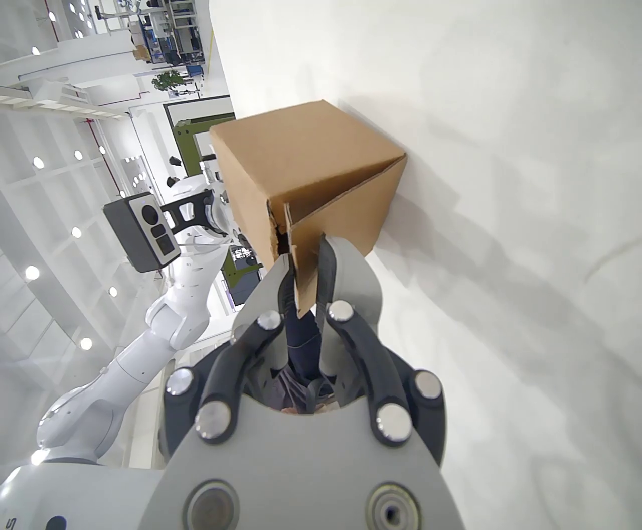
Query: In this picture, how far from the camera is the point at (460,253)? Give it in cm. Number only.
Result: 11
Query: Tell me the depth offset from the point at (376,367) to the point at (302,241). Give it in cm. Number only.
Result: 4
Query: Give me the range from the camera to the carton at (306,186). Give it in cm. Number only.
Result: 11
Query: the camera and the point at (53,335) more than 800 centimetres apart? Yes or no?
Result: No
Query: Find the distance between the point at (189,387) and the camera. Give it in cm. Number only.
Result: 7
Query: How much distance separates the camera from the point at (398,94)? Give it in cm. Number only.
Result: 12
Query: Say the depth of the point at (253,56). Give it in cm. Number only.
Result: 30
